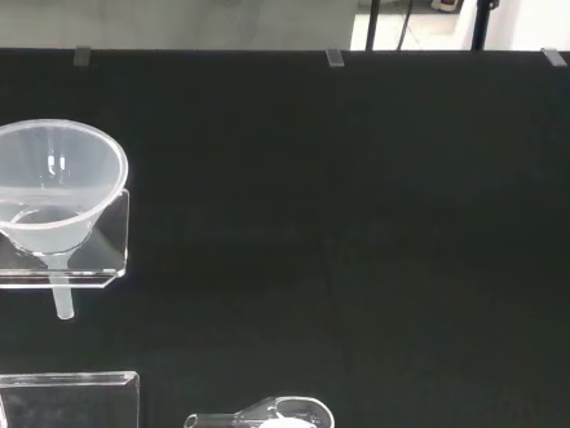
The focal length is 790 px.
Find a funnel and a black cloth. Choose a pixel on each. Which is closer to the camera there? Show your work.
Funnel: at (38, 179), depth: about 43.7 cm
Black cloth: at (388, 237), depth: about 73.1 cm
Depths: 43.7 < 73.1
Closer to the camera: funnel
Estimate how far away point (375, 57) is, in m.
0.982
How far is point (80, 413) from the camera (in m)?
0.567
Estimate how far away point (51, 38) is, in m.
1.332
